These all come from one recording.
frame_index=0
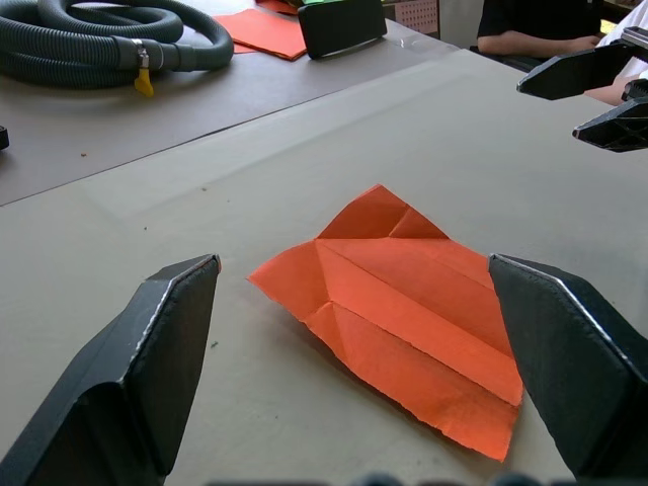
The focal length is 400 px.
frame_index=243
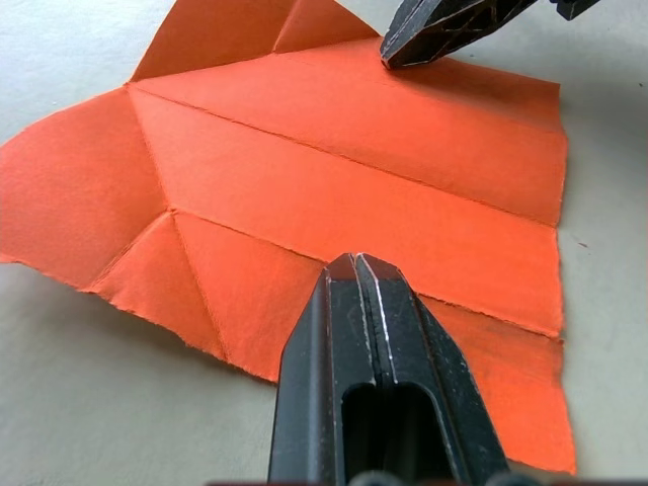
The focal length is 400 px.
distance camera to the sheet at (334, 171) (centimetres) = 12
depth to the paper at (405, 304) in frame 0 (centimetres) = 22
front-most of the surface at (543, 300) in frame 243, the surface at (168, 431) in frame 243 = surface at (168, 431) in frame 243
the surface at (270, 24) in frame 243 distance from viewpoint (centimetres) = 15
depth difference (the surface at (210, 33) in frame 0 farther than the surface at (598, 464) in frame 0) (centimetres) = 40
